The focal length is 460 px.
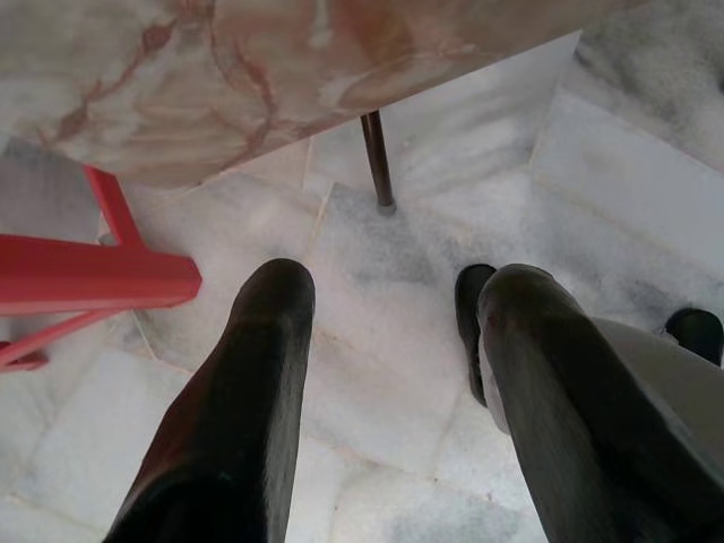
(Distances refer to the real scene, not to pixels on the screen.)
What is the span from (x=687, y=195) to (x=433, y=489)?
0.534 metres

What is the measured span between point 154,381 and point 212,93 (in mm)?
556

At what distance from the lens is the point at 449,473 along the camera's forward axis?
64.6 cm

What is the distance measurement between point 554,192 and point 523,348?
2.001 feet

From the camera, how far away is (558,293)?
3.52 inches

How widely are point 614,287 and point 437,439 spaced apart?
1.060 ft

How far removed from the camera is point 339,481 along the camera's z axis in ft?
2.187

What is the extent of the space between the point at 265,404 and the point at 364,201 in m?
0.611

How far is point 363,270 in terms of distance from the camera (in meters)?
0.663

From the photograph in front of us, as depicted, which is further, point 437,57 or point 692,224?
point 692,224

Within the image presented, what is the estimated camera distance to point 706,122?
61.0cm

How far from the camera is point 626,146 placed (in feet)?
2.039

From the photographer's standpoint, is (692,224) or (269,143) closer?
(269,143)

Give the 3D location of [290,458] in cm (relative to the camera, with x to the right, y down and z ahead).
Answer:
(-1.3, 3.4, 8.2)

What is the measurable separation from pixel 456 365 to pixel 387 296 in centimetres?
13.7

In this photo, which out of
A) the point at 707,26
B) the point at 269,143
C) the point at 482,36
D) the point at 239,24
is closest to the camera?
the point at 239,24

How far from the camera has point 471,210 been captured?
64.3 centimetres

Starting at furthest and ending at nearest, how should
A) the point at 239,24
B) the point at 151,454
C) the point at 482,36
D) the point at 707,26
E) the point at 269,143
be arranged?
1. the point at 707,26
2. the point at 269,143
3. the point at 482,36
4. the point at 239,24
5. the point at 151,454

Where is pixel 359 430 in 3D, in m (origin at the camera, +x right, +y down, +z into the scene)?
(-0.009, 0.232, 0.662)

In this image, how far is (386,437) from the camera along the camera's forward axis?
2.155 ft

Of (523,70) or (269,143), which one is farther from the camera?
(523,70)

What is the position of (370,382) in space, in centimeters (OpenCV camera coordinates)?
(0.8, 16.2, 66.0)

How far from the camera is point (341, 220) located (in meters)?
0.666
